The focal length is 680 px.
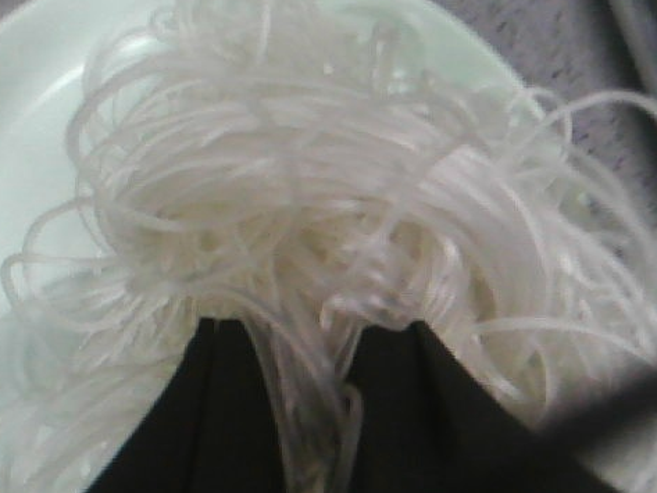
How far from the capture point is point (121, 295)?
15.4 centimetres

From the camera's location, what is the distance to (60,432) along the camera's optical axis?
160 mm

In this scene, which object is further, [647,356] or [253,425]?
[647,356]

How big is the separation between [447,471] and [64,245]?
131 mm

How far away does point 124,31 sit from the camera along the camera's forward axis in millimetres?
177

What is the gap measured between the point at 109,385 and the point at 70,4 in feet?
0.310

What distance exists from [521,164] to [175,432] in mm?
115

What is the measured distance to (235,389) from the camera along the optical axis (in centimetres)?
9.3

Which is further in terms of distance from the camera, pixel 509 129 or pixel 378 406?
pixel 509 129

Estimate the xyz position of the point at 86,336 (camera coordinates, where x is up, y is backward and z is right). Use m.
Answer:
(-0.022, -0.167, -0.059)

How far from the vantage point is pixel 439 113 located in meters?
0.149

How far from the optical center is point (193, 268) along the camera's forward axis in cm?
13.7

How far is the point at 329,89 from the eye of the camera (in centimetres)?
14.8

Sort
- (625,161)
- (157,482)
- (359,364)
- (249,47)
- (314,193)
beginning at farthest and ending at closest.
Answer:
(625,161)
(249,47)
(314,193)
(359,364)
(157,482)

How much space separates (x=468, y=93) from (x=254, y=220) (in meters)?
0.079

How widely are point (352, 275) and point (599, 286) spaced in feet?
0.217

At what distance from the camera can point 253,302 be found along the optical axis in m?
0.122

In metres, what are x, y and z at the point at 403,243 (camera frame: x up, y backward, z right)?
(0.001, -0.136, 0.015)

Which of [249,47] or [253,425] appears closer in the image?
[253,425]

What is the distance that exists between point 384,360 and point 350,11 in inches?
4.44

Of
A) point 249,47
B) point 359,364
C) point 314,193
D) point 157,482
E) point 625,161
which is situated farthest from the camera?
point 625,161

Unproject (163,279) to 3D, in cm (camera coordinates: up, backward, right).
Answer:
(-0.7, -14.1, -3.4)

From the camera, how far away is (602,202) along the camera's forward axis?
19.3cm
